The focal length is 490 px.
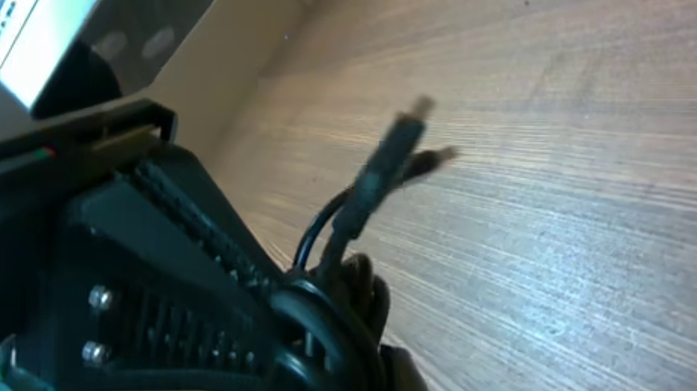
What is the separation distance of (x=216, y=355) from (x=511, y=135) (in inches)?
9.96

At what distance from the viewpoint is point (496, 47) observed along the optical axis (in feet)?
1.273

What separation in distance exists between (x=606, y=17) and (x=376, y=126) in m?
0.209

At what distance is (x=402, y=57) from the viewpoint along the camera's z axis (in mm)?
500

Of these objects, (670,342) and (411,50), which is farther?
(411,50)

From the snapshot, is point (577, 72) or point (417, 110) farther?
point (417, 110)

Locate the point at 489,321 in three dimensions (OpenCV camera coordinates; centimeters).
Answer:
(7.5, 6.7, 25.9)

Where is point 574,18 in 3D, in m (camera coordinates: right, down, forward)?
(0.160, -0.125, 0.339)

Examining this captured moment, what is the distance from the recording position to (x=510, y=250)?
0.898ft

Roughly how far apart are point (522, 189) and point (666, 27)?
0.404 ft

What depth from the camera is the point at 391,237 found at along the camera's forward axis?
35.6cm

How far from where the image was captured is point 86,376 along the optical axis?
133mm

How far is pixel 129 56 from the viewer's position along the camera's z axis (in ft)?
0.352

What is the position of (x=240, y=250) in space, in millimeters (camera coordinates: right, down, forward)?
(-30, 16, 137)

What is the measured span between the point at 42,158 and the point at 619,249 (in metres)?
0.234

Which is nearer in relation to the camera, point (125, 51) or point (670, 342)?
point (125, 51)

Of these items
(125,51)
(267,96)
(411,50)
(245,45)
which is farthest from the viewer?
(245,45)

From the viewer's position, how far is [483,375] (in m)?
0.245

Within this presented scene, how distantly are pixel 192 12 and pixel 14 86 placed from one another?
0.041 m

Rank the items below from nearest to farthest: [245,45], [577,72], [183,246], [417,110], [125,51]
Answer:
1. [125,51]
2. [183,246]
3. [577,72]
4. [417,110]
5. [245,45]

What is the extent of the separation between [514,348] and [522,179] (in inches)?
4.11

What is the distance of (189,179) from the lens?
0.143 m

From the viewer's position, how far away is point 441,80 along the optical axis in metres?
0.422
